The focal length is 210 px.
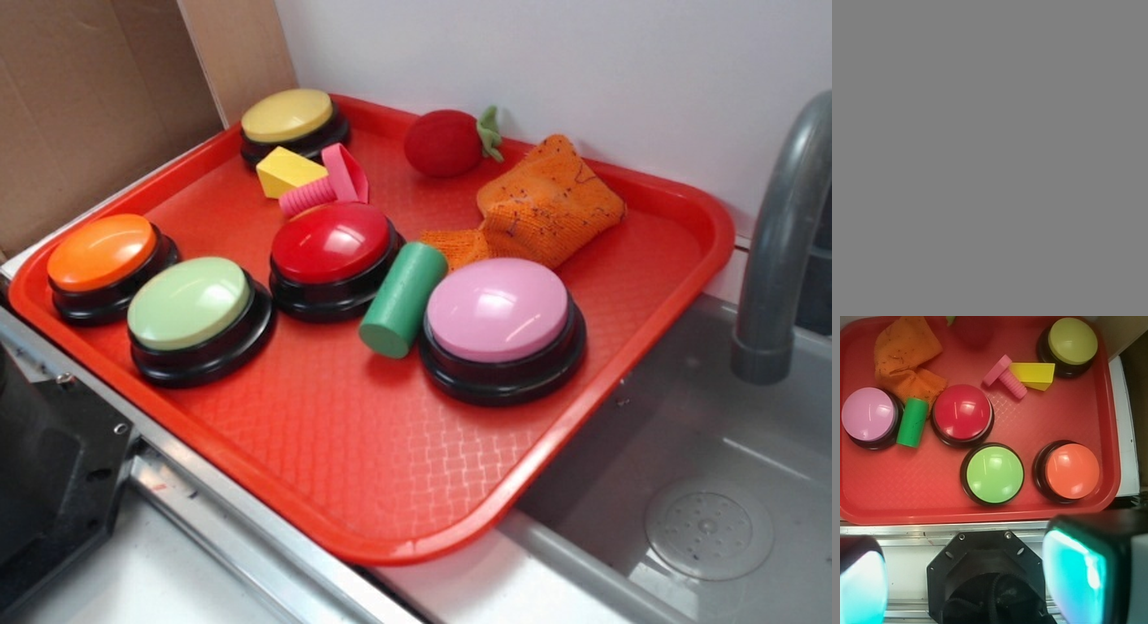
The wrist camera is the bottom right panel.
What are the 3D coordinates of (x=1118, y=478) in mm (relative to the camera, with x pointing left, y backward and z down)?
(-176, -312, 12)

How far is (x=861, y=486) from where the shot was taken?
26.5 centimetres

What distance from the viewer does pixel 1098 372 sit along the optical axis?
32.7cm

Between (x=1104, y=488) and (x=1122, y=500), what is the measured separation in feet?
0.138

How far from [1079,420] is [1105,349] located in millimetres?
116

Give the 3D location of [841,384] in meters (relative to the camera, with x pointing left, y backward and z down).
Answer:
(0.216, -0.269, -0.124)

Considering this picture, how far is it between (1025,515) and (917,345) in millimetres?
266

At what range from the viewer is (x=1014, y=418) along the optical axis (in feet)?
1.009

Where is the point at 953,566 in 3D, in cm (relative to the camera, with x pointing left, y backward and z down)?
(4.9, -25.2, 11.8)

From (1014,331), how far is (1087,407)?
0.159 meters

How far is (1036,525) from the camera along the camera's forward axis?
295mm

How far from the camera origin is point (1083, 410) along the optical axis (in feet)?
1.075

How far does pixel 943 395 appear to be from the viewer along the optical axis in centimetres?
26.3

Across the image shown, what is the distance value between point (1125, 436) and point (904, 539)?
0.358 metres

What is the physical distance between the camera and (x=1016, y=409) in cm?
30.9

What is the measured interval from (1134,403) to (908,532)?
0.393 metres

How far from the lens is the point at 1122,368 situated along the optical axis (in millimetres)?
349

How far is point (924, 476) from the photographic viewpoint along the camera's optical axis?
280 mm
